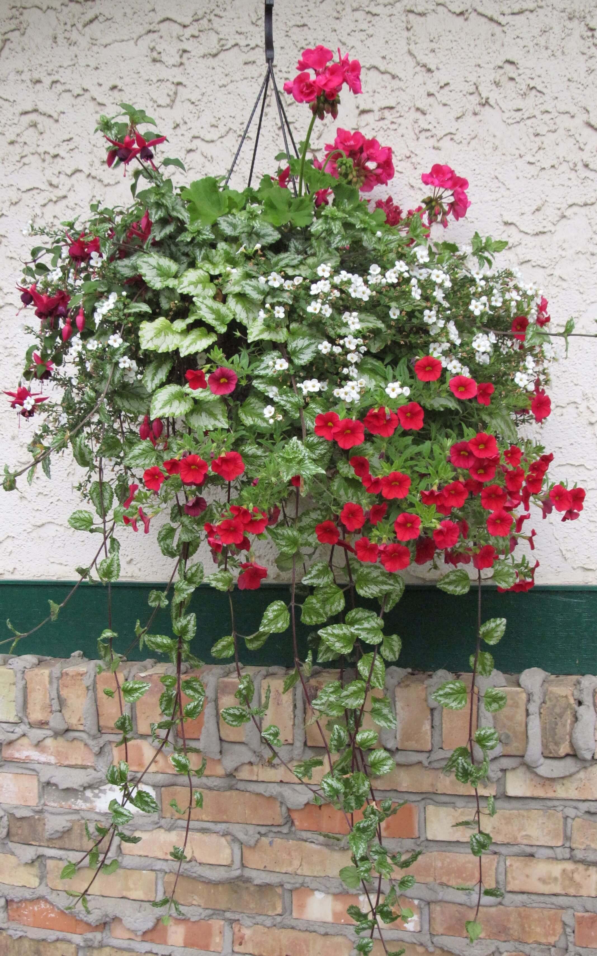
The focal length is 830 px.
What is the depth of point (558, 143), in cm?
133.8
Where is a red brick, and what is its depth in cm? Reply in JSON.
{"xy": [498, 923], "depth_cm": 125.1}
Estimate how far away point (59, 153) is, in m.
1.495
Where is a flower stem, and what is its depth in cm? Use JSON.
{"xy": [305, 152], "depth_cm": 119.0}
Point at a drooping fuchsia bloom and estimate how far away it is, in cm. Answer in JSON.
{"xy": [132, 149], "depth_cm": 114.1}
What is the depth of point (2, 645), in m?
1.521
